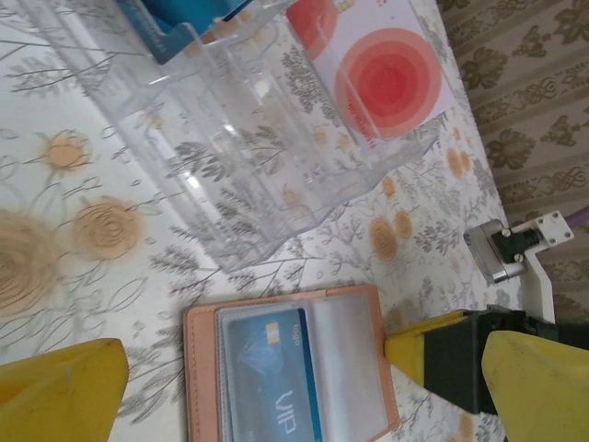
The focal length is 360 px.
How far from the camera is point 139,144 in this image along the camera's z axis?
0.601 feet

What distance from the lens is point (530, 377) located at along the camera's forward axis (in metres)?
0.075

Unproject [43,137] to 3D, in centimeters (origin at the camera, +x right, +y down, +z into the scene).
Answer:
(-11.1, -3.7, 15.5)

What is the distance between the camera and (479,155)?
53.5 cm

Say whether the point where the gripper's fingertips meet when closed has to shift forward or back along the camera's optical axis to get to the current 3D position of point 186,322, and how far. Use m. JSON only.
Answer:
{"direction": "forward", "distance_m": 0.078}

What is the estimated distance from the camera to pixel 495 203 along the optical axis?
1.755 feet

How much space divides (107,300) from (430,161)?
36.5 centimetres

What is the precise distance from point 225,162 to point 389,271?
172 millimetres

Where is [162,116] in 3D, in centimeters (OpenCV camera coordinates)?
(-7.4, -5.8, 19.6)

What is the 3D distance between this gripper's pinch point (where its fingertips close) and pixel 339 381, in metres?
0.154

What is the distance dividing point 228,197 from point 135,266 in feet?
0.221

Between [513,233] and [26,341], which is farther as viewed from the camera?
[513,233]

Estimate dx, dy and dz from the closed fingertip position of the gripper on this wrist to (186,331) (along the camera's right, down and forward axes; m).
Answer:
(-0.055, 0.018, 0.077)

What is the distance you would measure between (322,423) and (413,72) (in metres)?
0.203

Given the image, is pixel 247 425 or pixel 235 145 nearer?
pixel 247 425

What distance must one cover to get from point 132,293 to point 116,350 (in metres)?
0.081

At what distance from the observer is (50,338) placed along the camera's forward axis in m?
0.141

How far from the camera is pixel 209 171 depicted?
0.684ft

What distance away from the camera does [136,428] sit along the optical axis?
0.506 ft

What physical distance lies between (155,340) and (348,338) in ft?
0.424

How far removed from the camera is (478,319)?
227 millimetres

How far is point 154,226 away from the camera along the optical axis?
179 mm

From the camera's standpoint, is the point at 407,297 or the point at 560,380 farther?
the point at 407,297

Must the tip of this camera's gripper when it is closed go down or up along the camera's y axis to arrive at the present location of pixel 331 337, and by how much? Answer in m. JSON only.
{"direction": "down", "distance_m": 0.041}

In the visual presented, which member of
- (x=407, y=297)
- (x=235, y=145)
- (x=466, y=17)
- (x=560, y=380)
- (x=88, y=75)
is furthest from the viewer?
(x=466, y=17)

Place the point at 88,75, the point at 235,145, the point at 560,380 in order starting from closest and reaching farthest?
the point at 560,380
the point at 88,75
the point at 235,145

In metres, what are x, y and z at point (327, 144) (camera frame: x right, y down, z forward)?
(0.024, -0.063, 0.290)
